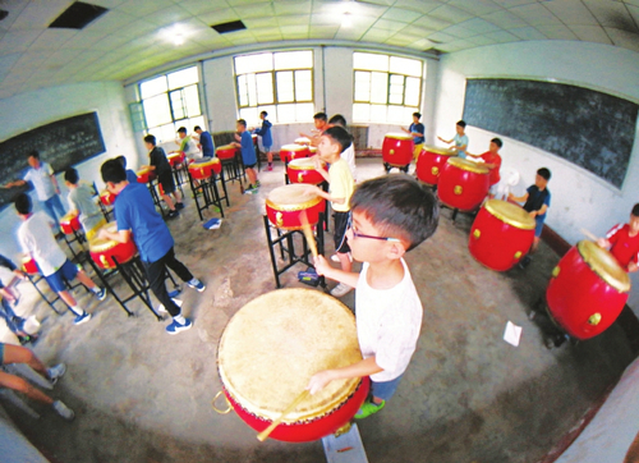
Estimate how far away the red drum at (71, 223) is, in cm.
361.1
